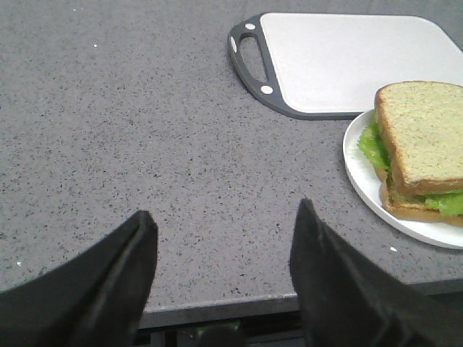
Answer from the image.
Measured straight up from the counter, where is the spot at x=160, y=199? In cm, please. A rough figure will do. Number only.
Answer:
0
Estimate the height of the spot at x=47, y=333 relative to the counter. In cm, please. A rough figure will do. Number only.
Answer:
22
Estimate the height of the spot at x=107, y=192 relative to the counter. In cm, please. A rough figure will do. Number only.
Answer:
0
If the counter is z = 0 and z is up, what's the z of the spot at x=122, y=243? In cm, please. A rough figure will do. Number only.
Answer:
20
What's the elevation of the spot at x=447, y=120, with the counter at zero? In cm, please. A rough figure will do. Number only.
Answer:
7
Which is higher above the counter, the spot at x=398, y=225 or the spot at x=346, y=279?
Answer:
spot at x=346, y=279
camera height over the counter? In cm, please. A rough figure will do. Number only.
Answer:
28
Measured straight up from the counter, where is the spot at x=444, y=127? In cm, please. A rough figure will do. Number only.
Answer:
7
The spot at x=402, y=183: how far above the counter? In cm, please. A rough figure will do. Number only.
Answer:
5
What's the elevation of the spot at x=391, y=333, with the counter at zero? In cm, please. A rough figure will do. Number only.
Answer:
22
